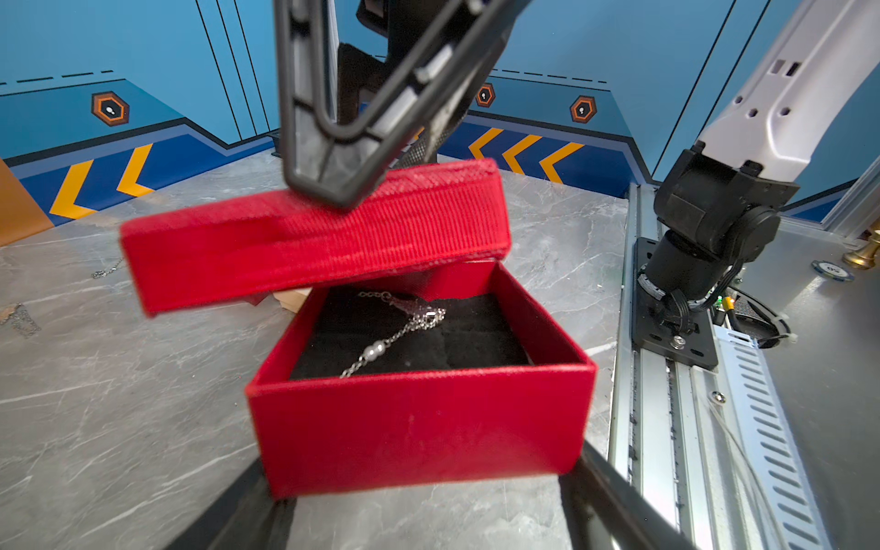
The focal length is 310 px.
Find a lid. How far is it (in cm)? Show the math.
Pixel: (309, 237)
Opposite edges: (129, 267), (506, 205)
Apparent size = √((506 - 129)² + (267 - 205)²) = 382 px
Actual size ≈ 8.4 cm
Depth = focal length × actual size / apparent size = 310 × 8.4 / 382 = 6.8 cm
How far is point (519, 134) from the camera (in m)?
0.652
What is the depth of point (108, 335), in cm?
29.6
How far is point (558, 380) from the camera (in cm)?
6.2
